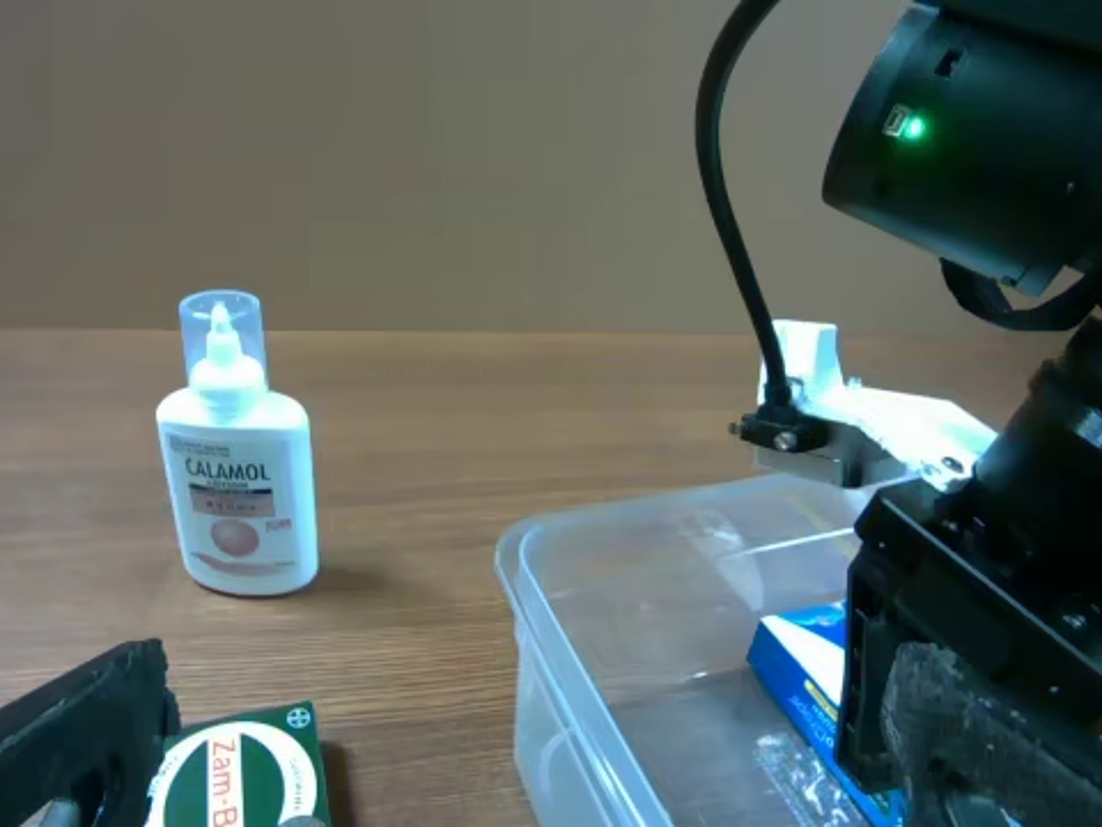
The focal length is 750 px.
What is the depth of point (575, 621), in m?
0.284
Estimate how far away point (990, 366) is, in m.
0.670
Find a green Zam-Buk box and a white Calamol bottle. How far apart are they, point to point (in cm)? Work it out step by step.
Green Zam-Buk box: pixel (242, 773), depth ≈ 23.8 cm
White Calamol bottle: pixel (233, 426), depth ≈ 29.5 cm
Offset in the image plane ≈ 11.3 cm
Depth offset = 29.5 - 23.8 = 5.7 cm
Distance = sqrt(offset in the image plane^2 + depth offset^2) = sqrt(11.3^2 + 5.7^2) = 12.7 cm
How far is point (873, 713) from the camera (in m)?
0.230
